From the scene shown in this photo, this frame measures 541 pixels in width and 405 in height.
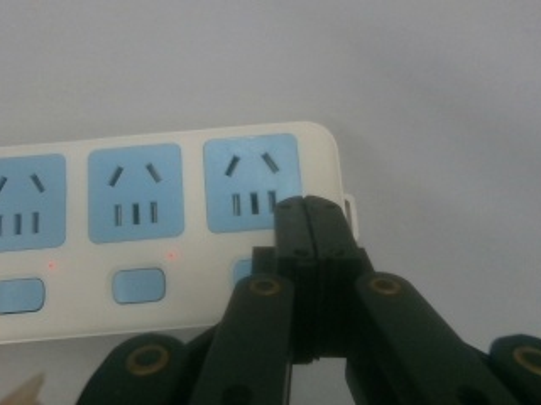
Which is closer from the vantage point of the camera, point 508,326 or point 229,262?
point 229,262

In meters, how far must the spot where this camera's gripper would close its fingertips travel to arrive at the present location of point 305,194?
0.023

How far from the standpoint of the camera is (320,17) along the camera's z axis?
0.584ft

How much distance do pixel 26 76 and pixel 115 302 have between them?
0.396 feet

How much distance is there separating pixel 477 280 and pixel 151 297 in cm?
13.6

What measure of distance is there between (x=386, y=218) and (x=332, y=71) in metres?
0.073

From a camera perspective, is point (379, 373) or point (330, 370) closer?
point (379, 373)

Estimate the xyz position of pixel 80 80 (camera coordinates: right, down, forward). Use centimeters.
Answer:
(-8.9, -5.7, 17.1)

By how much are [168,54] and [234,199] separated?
0.088m

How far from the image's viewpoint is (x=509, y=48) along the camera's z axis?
17.7 centimetres

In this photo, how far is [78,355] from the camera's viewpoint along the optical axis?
152mm

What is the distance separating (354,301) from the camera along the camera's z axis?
7.3 centimetres

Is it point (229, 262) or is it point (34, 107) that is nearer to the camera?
point (229, 262)

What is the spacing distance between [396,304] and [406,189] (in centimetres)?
10.8

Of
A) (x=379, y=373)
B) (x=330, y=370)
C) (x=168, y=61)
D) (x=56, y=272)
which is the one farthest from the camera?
(x=168, y=61)

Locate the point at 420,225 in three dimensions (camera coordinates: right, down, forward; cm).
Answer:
(6.7, 1.0, 16.3)

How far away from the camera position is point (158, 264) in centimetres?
12.8

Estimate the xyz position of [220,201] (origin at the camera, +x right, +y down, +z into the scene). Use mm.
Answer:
(-18, 0, 132)

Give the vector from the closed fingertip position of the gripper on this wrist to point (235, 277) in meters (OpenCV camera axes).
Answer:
(-0.021, 0.020, 0.015)

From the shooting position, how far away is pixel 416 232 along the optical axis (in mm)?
163

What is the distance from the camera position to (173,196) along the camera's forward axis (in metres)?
0.132

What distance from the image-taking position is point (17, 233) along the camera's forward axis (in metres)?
0.130

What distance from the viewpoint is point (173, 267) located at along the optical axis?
0.128 metres

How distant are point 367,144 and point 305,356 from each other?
0.113 m

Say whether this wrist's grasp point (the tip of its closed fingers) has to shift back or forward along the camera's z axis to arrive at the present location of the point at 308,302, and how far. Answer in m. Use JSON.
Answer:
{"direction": "back", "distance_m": 0.032}

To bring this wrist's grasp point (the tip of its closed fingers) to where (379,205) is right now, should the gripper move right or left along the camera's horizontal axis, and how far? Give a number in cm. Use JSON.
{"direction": "right", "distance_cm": 4.0}

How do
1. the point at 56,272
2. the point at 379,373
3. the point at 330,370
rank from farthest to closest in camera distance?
the point at 330,370 → the point at 56,272 → the point at 379,373
